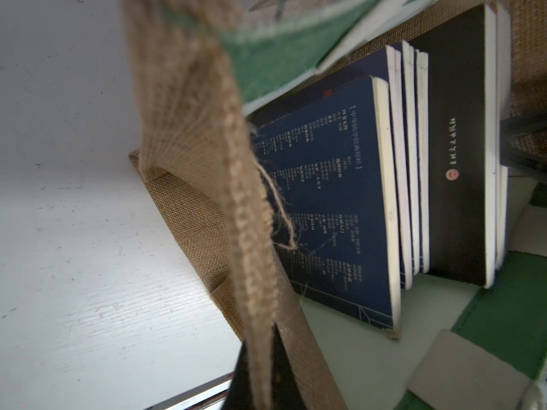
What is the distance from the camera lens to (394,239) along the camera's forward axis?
0.153 m

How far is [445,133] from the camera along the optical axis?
16.1 cm

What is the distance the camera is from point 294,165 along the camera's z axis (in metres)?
0.188

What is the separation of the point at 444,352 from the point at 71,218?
0.958ft

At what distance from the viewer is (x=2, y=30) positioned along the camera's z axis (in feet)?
0.556

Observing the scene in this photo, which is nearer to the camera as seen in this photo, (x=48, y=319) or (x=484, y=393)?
(x=484, y=393)

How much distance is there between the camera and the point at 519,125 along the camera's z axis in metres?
0.142

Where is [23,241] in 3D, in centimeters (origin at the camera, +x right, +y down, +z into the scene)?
(-21.1, 2.8, 18.0)

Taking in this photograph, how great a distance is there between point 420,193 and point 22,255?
1.044 ft

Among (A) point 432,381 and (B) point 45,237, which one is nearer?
(A) point 432,381

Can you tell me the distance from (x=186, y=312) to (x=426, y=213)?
0.812 ft

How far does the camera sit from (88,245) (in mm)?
204

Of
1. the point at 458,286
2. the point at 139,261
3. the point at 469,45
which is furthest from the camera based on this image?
the point at 139,261

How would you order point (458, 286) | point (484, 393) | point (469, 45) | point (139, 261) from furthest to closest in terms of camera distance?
point (139, 261) → point (458, 286) → point (469, 45) → point (484, 393)

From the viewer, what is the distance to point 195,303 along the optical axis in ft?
0.848

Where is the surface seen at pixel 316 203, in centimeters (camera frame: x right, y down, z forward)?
(3.3, -0.2, 18.3)

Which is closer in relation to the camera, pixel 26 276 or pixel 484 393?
pixel 484 393

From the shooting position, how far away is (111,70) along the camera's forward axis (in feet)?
0.688

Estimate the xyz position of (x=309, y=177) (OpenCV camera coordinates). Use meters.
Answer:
(0.027, -0.020, 0.181)

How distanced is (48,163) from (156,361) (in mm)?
209

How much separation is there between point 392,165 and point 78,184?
0.257 metres

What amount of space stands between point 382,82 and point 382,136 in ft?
0.096

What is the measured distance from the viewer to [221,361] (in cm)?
27.8
